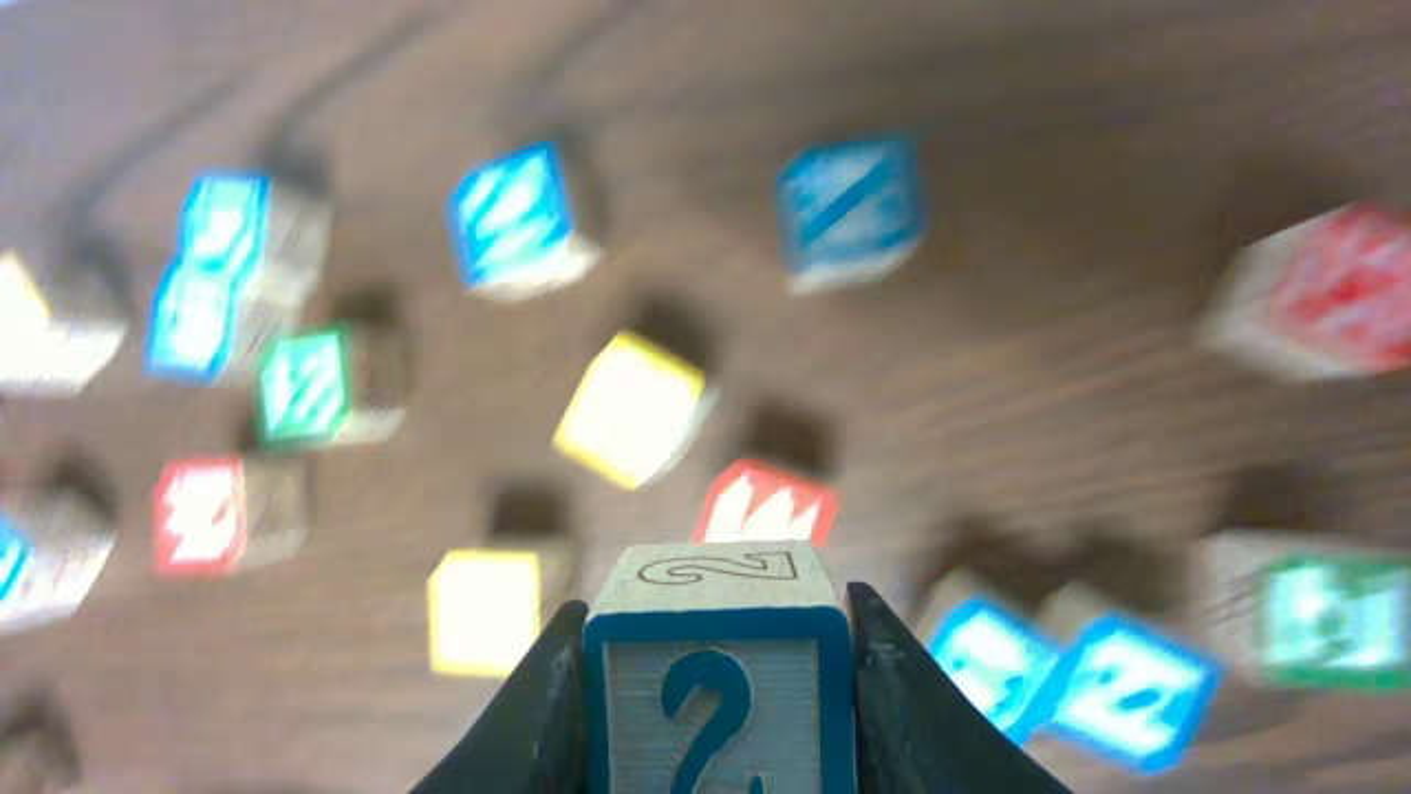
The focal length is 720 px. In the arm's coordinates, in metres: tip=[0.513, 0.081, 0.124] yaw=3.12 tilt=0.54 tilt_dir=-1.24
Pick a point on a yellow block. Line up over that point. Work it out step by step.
Yellow block: pixel (481, 587)
Spot straight below the gripper: (697, 656)
Error right in the picture ≈ -0.086 m
Error up in the picture ≈ -0.014 m (as if seen from straight overhead; perspective puts the point's pixel above the landing spot)
Picture right, in the arm's axes = (cos(yaw), sin(yaw)) = (cos(3.12), sin(3.12)) = (-1.000, 0.022)
Picture up, in the arm's axes = (-sin(yaw), cos(yaw)) = (-0.022, -1.000)
Move = error right × picture right + error up × picture up = -0.086 × (-1.000, 0.022) + (-0.014) × (-0.022, -1.000) = (0.086, 0.012) m
Goal = tip + move = (0.513, 0.081) + (0.086, 0.012) = (0.599, 0.093) m
Distance to move = √(0.086² + 0.012²) = 0.087 m
Already lined up (within 0.02 m)? 0.087 ≥ 0.02, so no
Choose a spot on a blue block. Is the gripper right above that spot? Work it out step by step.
Blue block: pixel (1129, 691)
Spot straight below the gripper: (697, 656)
Error right in the picture ≈ 0.088 m
Error up in the picture ≈ -0.032 m
Picture right, in the arm's axes = (cos(yaw), sin(yaw)) = (cos(3.12), sin(3.12)) = (-1.000, 0.022)
Picture up, in the arm's axes = (-sin(yaw), cos(yaw)) = (-0.022, -1.000)
Move = error right × picture right + error up × picture up = 0.088 × (-1.000, 0.022) + (-0.032) × (-0.022, -1.000) = (-0.087, 0.034) m
Goal = tip + move = (0.513, 0.081) + (-0.087, 0.034) = (0.426, 0.115) m
Distance to move = √((-0.087)² + 0.034²) = 0.093 m
Lined up (within 0.02 m)? 0.093 ≥ 0.02, so no
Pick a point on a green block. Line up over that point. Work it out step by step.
Green block: pixel (1334, 605)
Spot straight below the gripper: (697, 656)
Error right in the picture ≈ 0.132 m
Error up in the picture ≈ -0.008 m (as if seen from straight overhead; perspective puts the point's pixel above the landing spot)
Picture right, in the arm's axes = (cos(yaw), sin(yaw)) = (cos(3.12), sin(3.12)) = (-1.000, 0.022)
Picture up, in the arm's axes = (-sin(yaw), cos(yaw)) = (-0.022, -1.000)
Move = error right × picture right + error up × picture up = 0.132 × (-1.000, 0.022) + (-0.008) × (-0.022, -1.000) = (-0.132, 0.011) m
Goal = tip + move = (0.513, 0.081) + (-0.132, 0.011) = (0.381, 0.092) m
Distance to move = √((-0.132)² + 0.011²) = 0.132 m
Already lined up (within 0.02 m)? 0.132 ≥ 0.02, so no
